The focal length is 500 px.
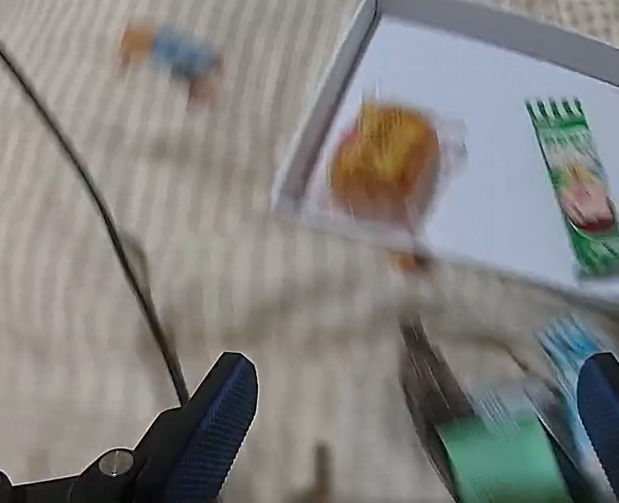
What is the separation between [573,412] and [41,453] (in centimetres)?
23.1

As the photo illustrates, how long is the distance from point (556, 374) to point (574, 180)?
0.13m

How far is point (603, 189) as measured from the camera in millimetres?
270

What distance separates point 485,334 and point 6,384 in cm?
22.9

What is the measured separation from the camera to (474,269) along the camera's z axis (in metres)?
0.24

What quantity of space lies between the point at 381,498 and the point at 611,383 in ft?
0.40

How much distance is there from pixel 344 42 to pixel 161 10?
0.12 meters

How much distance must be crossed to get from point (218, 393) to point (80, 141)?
216 mm

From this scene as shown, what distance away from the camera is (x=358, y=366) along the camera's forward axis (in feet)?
0.72

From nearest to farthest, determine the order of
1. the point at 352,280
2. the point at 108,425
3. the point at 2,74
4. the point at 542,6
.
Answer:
the point at 108,425
the point at 352,280
the point at 2,74
the point at 542,6

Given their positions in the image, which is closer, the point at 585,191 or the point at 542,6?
the point at 585,191

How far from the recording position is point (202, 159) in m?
0.28

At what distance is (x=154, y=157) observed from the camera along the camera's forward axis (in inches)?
10.61

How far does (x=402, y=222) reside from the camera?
27.0 centimetres

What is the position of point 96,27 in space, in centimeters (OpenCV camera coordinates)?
(-14.4, -13.8, 27.8)

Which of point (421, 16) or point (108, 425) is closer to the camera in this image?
point (108, 425)

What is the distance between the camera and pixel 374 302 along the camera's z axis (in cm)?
22.4

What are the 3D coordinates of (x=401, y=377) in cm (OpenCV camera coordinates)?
(4.0, 5.7, 21.6)

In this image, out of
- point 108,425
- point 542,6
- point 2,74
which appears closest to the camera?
point 108,425

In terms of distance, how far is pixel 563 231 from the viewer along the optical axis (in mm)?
275

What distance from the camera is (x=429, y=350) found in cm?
22.3

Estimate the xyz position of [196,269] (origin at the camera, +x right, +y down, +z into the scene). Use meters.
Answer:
(-0.056, 0.009, 0.242)

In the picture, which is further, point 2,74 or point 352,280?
point 2,74
